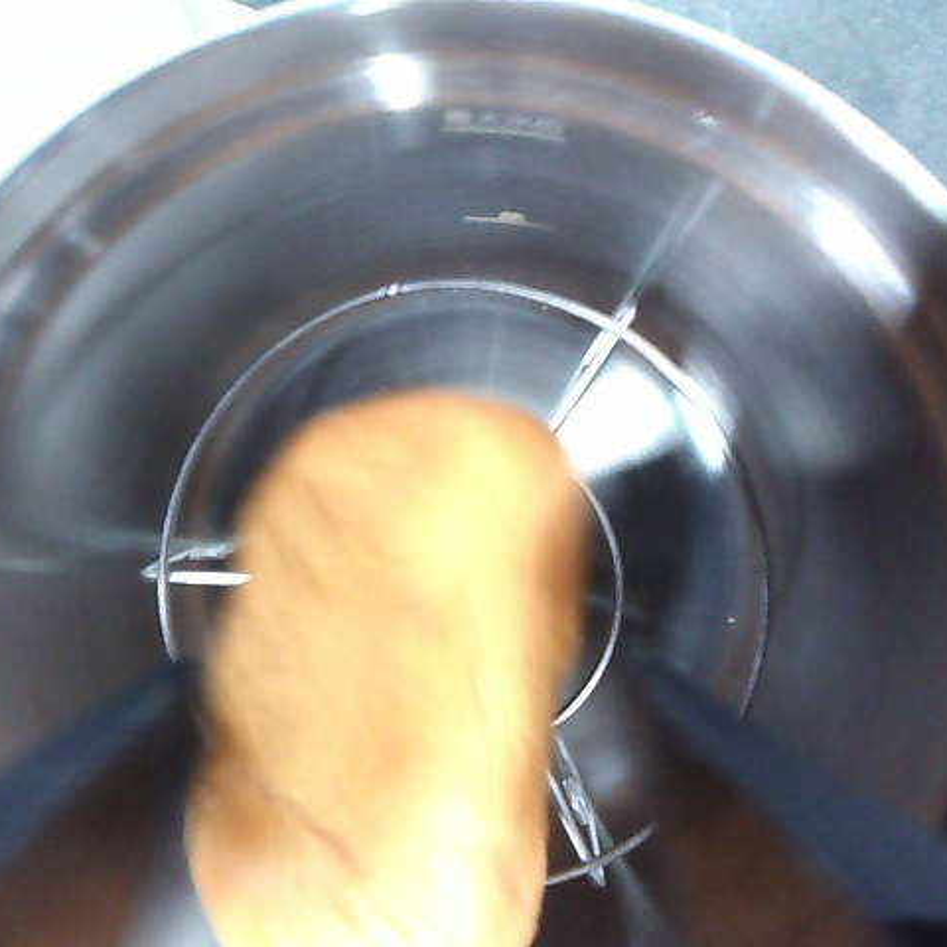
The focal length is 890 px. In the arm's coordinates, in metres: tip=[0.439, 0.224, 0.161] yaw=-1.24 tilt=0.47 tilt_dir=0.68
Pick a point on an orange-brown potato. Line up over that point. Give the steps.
Orange-brown potato: at (391, 654)
Spot straight below the gripper: (413, 684)
Gap right in the picture ≈ 0.000 m
Gap up in the picture ≈ 0.006 m
Picture right, in the arm's axes = (cos(yaw), sin(yaw)) = (cos(-1.24), sin(-1.24)) = (0.325, -0.946)
Picture up, in the arm's axes = (-sin(yaw), cos(yaw)) = (0.946, 0.325)
Move = gap right × picture right + gap up × picture up = 0.000 × (0.325, -0.946) + 0.006 × (0.946, 0.325) = (0.006, 0.002) m
Goal = tip + move = (0.439, 0.224) + (0.006, 0.002) = (0.445, 0.226) m
Distance to move = √(0.006² + 0.002²) = 0.006 m
Lined up before the move (within 0.02 m)? 0.006 < 0.02, so yes
